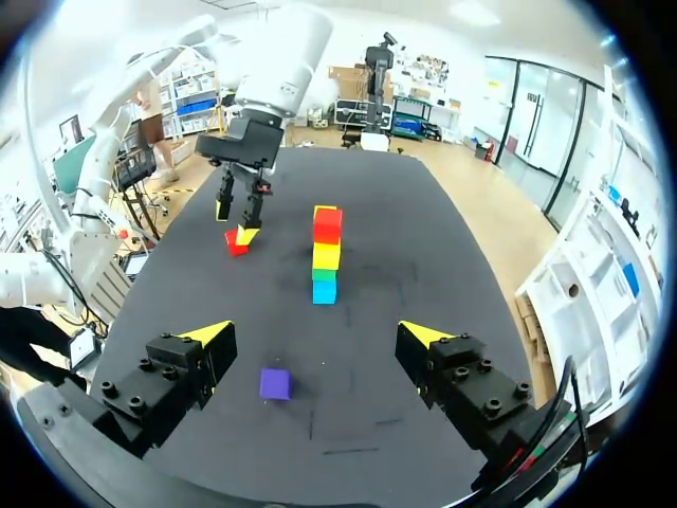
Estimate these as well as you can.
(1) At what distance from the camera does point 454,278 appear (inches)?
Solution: Measured from the camera, point 454,278 is 13.1 in away.
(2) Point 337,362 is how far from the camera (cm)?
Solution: The distance from the camera to point 337,362 is 24.3 cm.
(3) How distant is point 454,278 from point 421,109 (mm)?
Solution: The direct distance between point 421,109 and point 454,278 works out to 4241 mm.
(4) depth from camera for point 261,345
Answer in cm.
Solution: The camera is separated from point 261,345 by 25.4 cm.
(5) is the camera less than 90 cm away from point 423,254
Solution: yes
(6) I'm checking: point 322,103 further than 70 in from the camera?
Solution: yes
